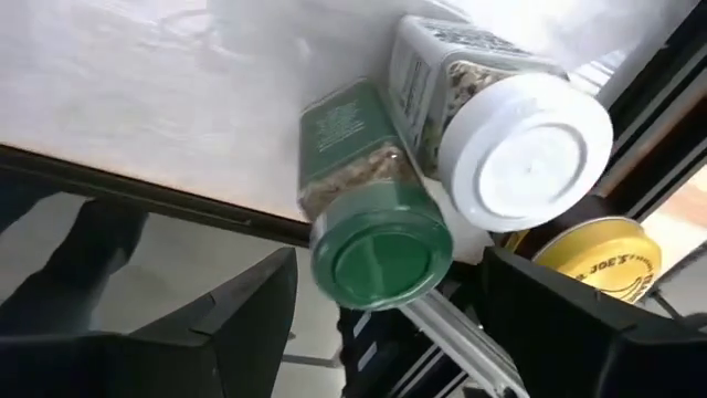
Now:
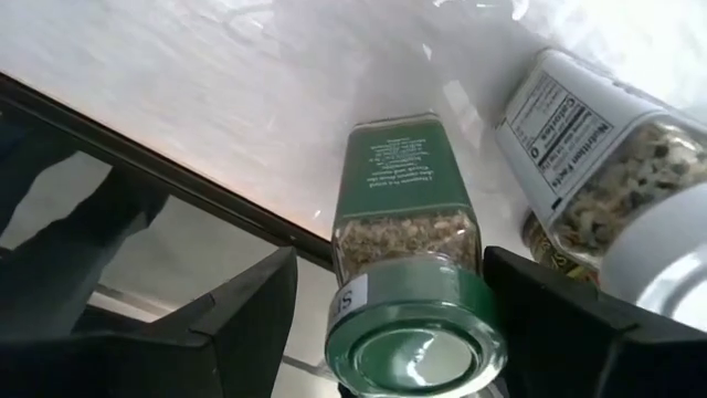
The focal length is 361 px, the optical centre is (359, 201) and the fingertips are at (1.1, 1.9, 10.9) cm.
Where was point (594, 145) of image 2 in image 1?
[426, 87]
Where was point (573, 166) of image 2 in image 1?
[419, 107]
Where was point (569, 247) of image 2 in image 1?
[429, 172]
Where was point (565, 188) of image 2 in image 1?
[417, 126]
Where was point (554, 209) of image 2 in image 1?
[415, 145]
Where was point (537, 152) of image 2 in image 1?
[403, 102]
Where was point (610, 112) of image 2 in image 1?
[430, 59]
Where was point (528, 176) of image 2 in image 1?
[402, 123]
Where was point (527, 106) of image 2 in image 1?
[394, 68]
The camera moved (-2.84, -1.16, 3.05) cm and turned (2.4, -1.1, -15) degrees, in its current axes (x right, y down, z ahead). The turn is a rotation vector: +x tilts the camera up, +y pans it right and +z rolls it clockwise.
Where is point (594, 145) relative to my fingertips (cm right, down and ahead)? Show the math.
Match in image 1: (426, 87)
Lens distortion: small
Corrected for the turn = (426, 87) rotated by (-2.4, 1.1, 15) degrees = (457, 125)
Shift in x = 457 - 594 = -137 px
Pixels from centre = 457 - 359 = 98 px
Depth = (focal length * move right - pixels from centre * move ahead) / shift = (361 * (-2.84) - 98 * 3.05) / (-137) = (-1025.24 - 298.9) / (-137) = -1324.14 / (-137) = 9.7 cm
Right of the camera = (x - centre x) * depth / focal length = (594 - 359) * 9.7 / 361 = 6.3 cm
Down from the camera = (y - centre y) * depth / focal length = (145 - 201) * 9.7 / 361 = -1.5 cm
From the fingertips = (right, down, depth) - fingertips = (6.3, -1.5, 9.7) - (1.1, 1.9, 10.9) = (5.2, -3.4, -1.2) cm
Between the fingers? no
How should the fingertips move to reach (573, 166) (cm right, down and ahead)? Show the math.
Match in image 1: (419, 107)
Lens distortion: small
Corrected for the turn = (419, 107) rotated by (-2.4, 1.1, 15) degrees = (446, 142)
Shift in x = 446 - 573 = -127 px
Pixels from centre = 446 - 359 = 87 px
Depth = (focal length * move right - pixels from centre * move ahead) / shift = (361 * (-2.84) - 87 * 3.05) / (-127) = (-1025.24 - 265.35) / (-127) = -1290.59 / (-127) = 10.2 cm
Right of the camera = (x - centre x) * depth / focal length = (573 - 359) * 10.2 / 361 = 6.0 cm
Down from the camera = (y - centre y) * depth / focal length = (166 - 201) * 10.2 / 361 = -1.0 cm
From the fingertips = (right, down, depth) - fingertips = (6.0, -1.0, 10.2) - (1.1, 1.9, 10.9) = (4.9, -2.9, -0.7) cm
Between the fingers? no
